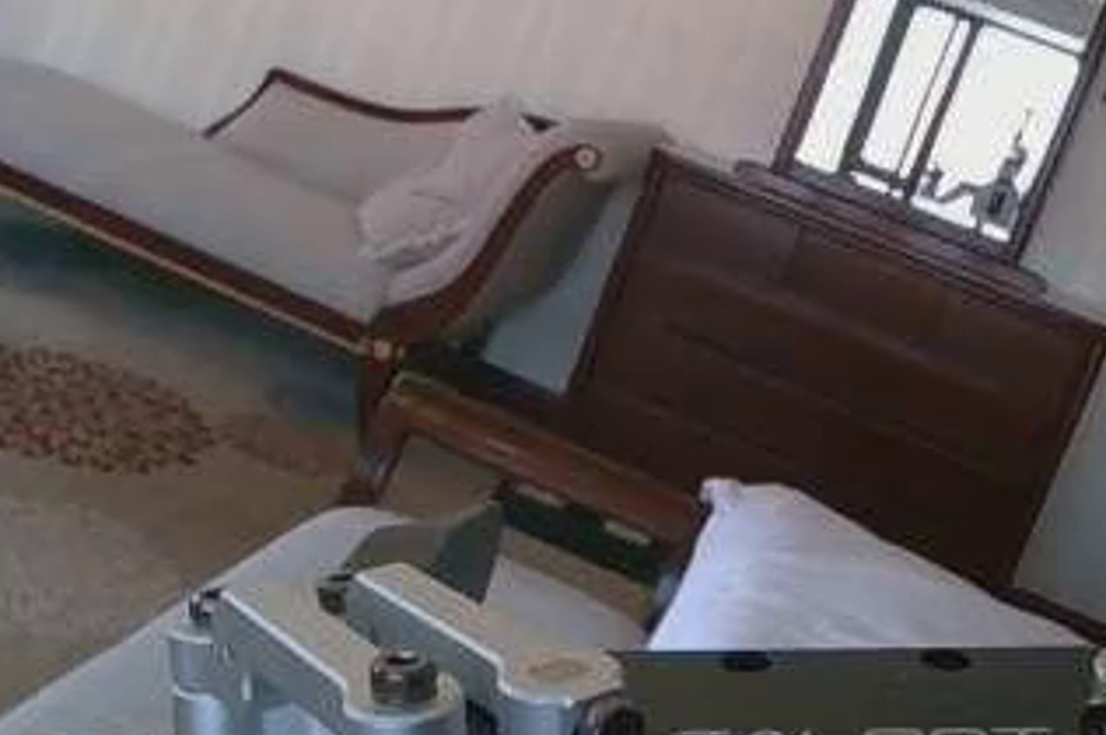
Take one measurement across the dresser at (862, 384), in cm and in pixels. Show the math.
Physical size ≈ 114.0 cm
Opposite edges: (610, 284), (1059, 463)
Size in the image = √((1059 - 610)² + (463 - 284)²) = 483 px
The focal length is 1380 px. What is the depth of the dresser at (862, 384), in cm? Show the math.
Depth = focal length × physical size / size in the image = 1380 × 114.0 / 483 = 325.7 cm
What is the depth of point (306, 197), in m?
3.530
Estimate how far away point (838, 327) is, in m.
3.263
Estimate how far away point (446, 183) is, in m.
3.399
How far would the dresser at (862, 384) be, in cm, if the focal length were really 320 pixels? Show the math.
Depth = focal length × physical size / size in the image = 320 × 114.0 / 483 = 75.5 cm
